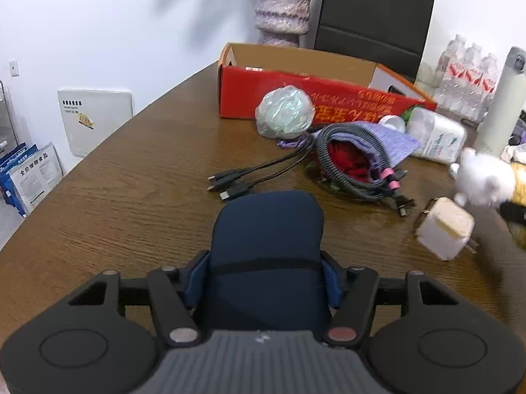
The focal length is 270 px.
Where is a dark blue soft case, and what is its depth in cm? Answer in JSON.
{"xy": [266, 233], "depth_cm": 12.5}
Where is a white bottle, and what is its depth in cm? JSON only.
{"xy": [435, 134], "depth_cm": 30.1}
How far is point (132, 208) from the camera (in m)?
0.201
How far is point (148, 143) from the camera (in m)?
0.282
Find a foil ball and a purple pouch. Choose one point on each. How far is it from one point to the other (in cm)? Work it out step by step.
Foil ball: at (285, 112), depth ≈ 27.9 cm
Purple pouch: at (388, 139), depth ≈ 28.2 cm
Gap across the image ≈ 12.2 cm
Depth gap = 28.2 - 27.9 = 0.3 cm
Total distance = sqrt(gap across the image^2 + depth gap^2) = sqrt(12.2^2 + 0.3^2) = 12.2 cm
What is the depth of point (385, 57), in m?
0.522
